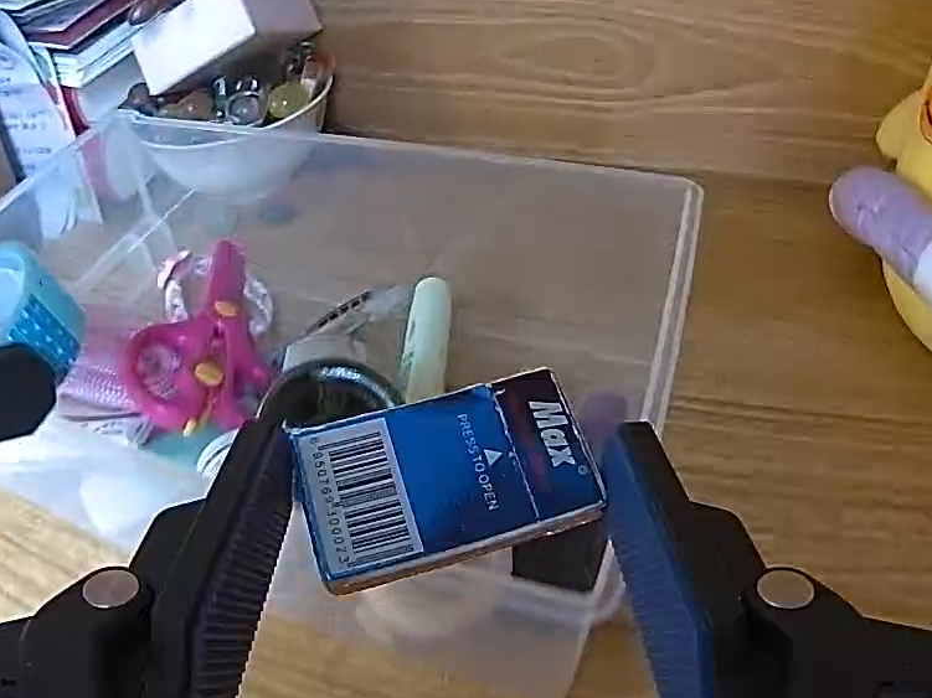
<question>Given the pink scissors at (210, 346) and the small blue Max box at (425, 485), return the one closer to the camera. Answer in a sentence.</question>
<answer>Of the pink scissors at (210, 346) and the small blue Max box at (425, 485), nearest the camera position is the small blue Max box.</answer>
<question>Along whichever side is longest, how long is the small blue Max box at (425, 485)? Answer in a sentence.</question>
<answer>At its longest, the small blue Max box at (425, 485) measures roughly 4.6 cm.</answer>
